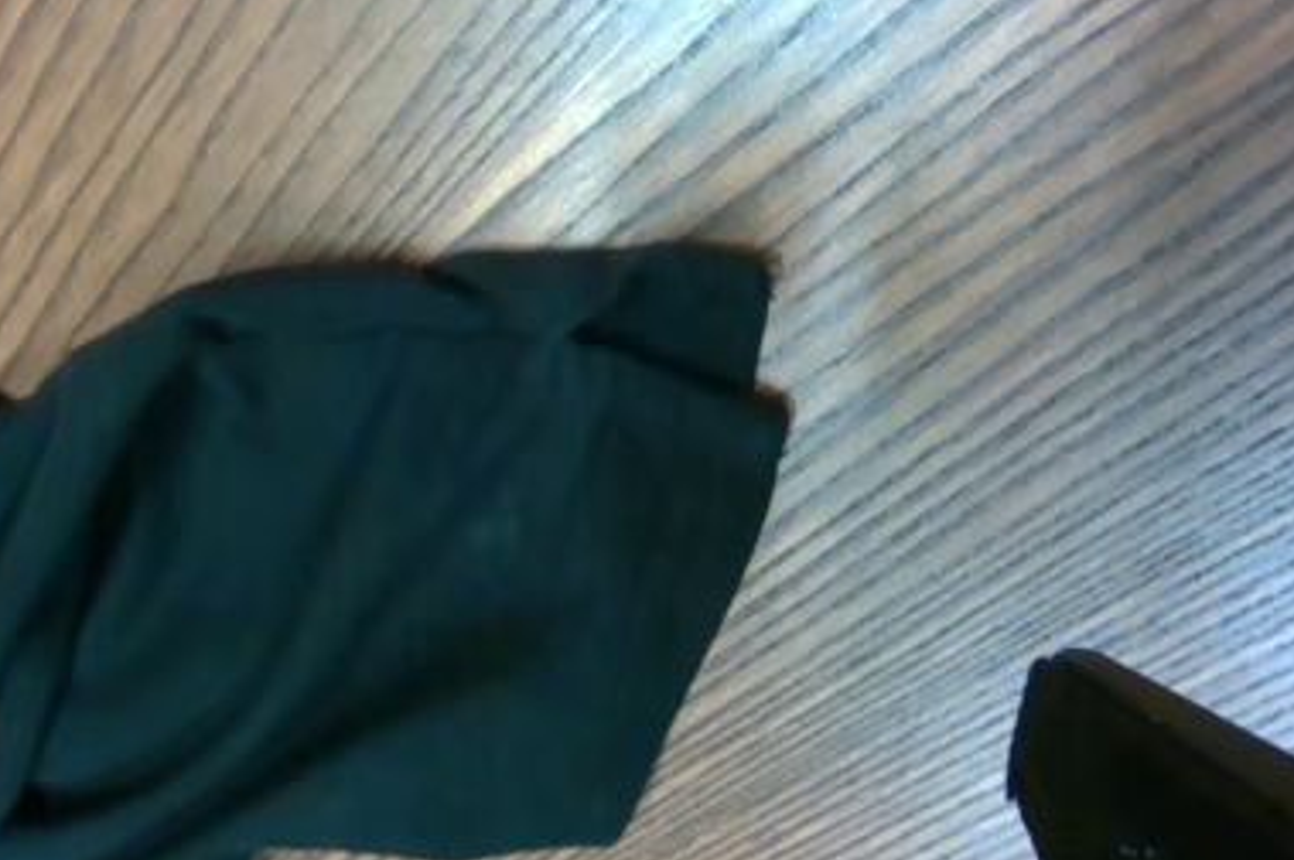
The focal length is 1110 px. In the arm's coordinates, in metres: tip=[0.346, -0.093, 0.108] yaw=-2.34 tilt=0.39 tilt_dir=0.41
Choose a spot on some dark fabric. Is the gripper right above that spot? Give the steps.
Dark fabric: at (322, 564)
Going straight down, the gripper lands at: (729, 325)
Offset right in the picture: about -0.081 m
Offset up in the picture: about -0.060 m
Picture right, in the arm's axes = (cos(yaw), sin(yaw)) = (cos(-2.34), sin(-2.34)) = (-0.696, -0.718)
Picture up, in the arm's axes = (-sin(yaw), cos(yaw)) = (0.718, -0.696)
Move = offset right * picture right + offset up * picture up = -0.081 * (-0.696, -0.718) + (-0.060) * (0.718, -0.696) = (0.013, 0.100) m
Goal = tip + move = (0.346, -0.093) + (0.013, 0.100) = (0.359, 0.007) m
Distance to move = sqrt(0.013^2 + 0.100^2) = 0.101 m
Lined up (within 0.02 m)? 0.101 >= 0.02, so no
